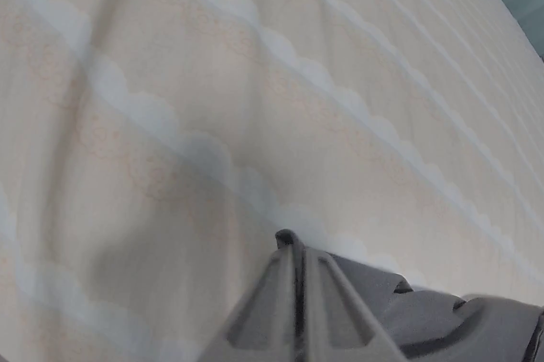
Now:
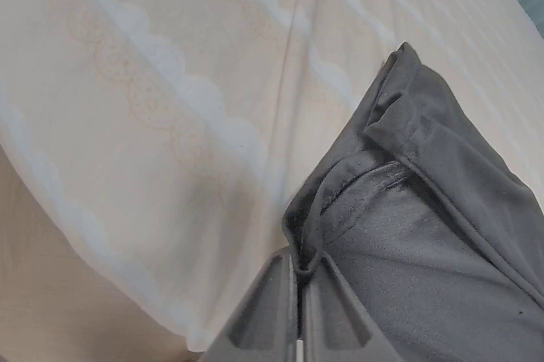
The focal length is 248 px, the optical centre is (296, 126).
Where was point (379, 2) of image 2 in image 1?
[223, 89]
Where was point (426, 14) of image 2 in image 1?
[339, 62]
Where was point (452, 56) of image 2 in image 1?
[384, 133]
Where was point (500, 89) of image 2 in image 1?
[465, 139]
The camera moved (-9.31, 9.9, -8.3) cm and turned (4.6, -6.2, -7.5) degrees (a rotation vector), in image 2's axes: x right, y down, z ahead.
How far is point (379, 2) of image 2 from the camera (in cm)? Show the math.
In image 1: (223, 89)
Lens distortion: too large to triangulate
Estimated depth ≈ 20.0 cm
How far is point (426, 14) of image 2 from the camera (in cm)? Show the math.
In image 1: (339, 62)
Lens distortion: too large to triangulate
Estimated depth ≈ 23.8 cm
